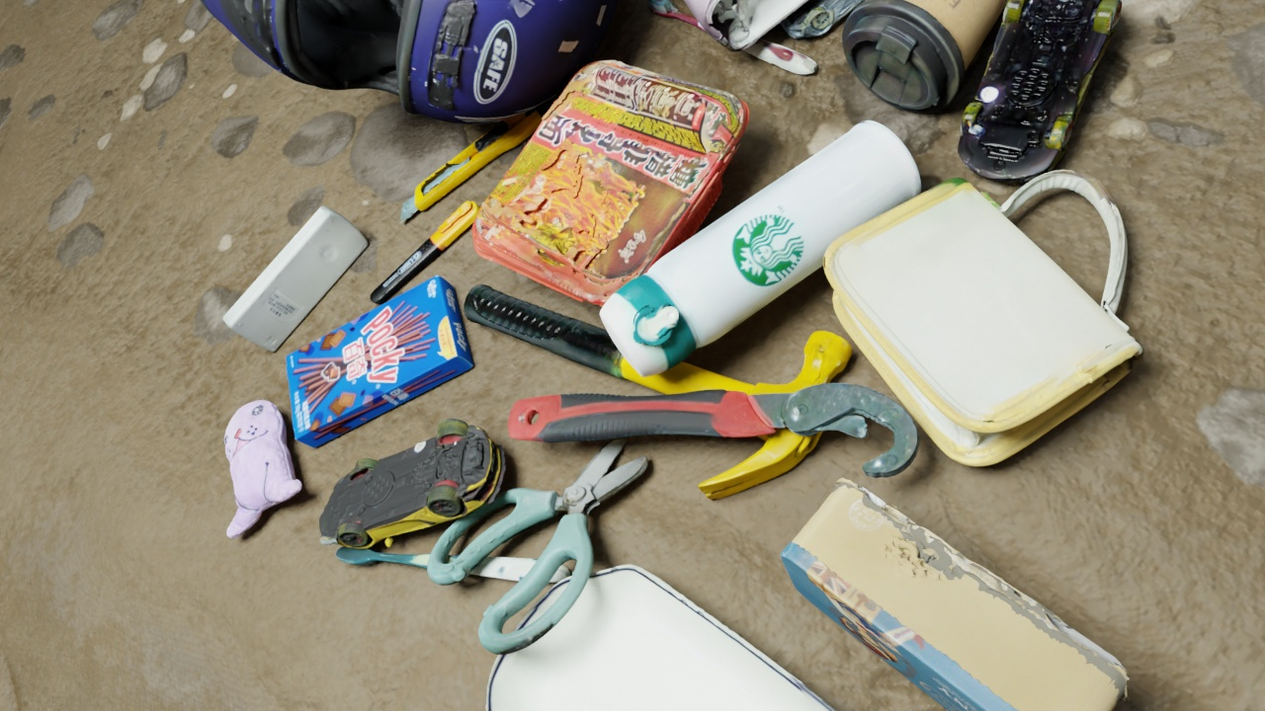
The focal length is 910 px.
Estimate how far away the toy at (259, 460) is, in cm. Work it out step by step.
Opposite edges: (252, 401), (255, 523)
Real size across the line of sight ≈ 9.9 cm
Apparent size = √((255 - 252)² + (523 - 401)²) = 122 px
Depth = focal length · real size / apparent size = 910 · 9.9 / 122 = 73.8 cm
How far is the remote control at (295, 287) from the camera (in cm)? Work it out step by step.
Opposite edges: (349, 220), (245, 338)
Real size across the line of sight ≈ 13.8 cm
Apparent size = √((349 - 245)² + (338 - 220)²) = 157 px
Depth = focal length · real size / apparent size = 910 · 13.8 / 157 = 80.0 cm
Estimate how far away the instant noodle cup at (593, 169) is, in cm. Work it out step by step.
Opposite edges: (685, 81), (544, 285)
Real size across the line of sight ≈ 18.7 cm
Apparent size = √((685 - 544)² + (285 - 81)²) = 248 px
Depth = focal length · real size / apparent size = 910 · 18.7 / 248 = 68.6 cm
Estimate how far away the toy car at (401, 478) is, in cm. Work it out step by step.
Opposite edges: (320, 532), (501, 448)
Real size across the line of sight ≈ 14.6 cm
Apparent size = √((501 - 320)² + (532 - 448)²) = 200 px
Depth = focal length · real size / apparent size = 910 · 14.6 / 200 = 66.4 cm
